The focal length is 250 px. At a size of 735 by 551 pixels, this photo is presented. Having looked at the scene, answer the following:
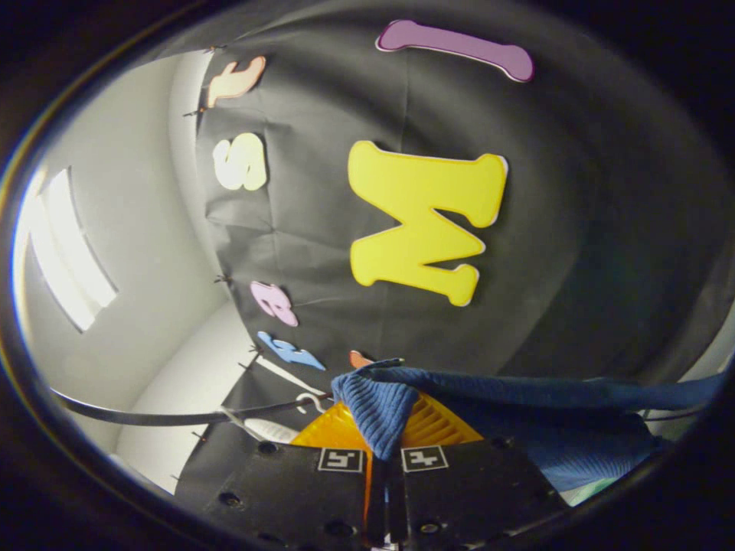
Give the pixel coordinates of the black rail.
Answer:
(143, 417)

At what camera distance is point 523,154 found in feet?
0.94

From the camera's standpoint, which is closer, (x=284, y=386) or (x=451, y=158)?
(x=451, y=158)

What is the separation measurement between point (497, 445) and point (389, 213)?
445 mm

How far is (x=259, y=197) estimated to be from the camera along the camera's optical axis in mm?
628

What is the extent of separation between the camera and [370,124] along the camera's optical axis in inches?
14.87

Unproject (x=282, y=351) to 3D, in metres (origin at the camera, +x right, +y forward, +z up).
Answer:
(-0.388, 1.025, -0.387)

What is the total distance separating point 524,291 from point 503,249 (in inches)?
4.32

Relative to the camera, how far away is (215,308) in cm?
200.8

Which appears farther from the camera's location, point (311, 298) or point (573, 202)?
point (311, 298)

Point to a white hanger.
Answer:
(266,428)

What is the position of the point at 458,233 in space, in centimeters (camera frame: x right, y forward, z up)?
(16.2, 41.1, 8.7)

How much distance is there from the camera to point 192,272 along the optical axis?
5.725ft

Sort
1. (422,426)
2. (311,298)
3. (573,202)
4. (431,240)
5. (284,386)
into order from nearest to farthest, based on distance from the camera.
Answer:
(422,426), (573,202), (431,240), (311,298), (284,386)

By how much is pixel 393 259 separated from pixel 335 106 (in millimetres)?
390

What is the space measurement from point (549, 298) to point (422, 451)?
47.2 cm

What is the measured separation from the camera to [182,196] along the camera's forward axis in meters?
1.51

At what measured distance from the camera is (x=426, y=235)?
44.2cm

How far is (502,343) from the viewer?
48.9 cm
